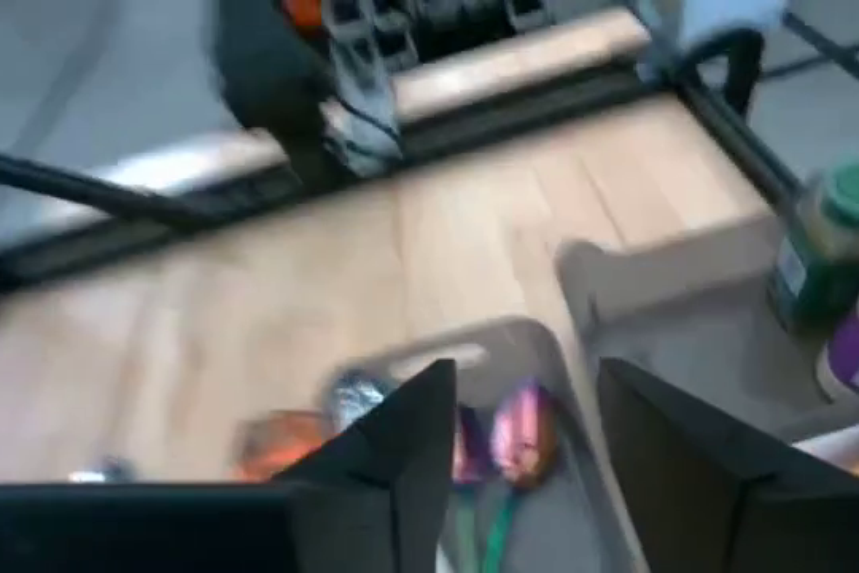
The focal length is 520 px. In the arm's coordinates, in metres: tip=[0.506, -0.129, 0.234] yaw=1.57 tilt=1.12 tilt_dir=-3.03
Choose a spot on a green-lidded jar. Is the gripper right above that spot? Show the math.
Green-lidded jar: at (858, 207)
Where the gripper would land: below the picture
Error right in the picture ≈ 0.163 m
Error up in the picture ≈ 0.144 m
Picture right, in the arm's axes = (cos(yaw), sin(yaw)) = (cos(1.57), sin(1.57)) = (0.001, 1.000)
Picture up, in the arm's axes = (-sin(yaw), cos(yaw)) = (-1.000, 0.001)
Move = error right × picture right + error up × picture up = 0.163 × (0.001, 1.000) + 0.144 × (-1.000, 0.001) = (-0.144, 0.163) m
New position = tip + move = (0.506, -0.129) + (-0.144, 0.163) = (0.362, 0.034) m
Distance to move = √((-0.144)² + 0.163²) = 0.217 m
Lined up (within 0.02 m)? 0.217 ≥ 0.02, so no
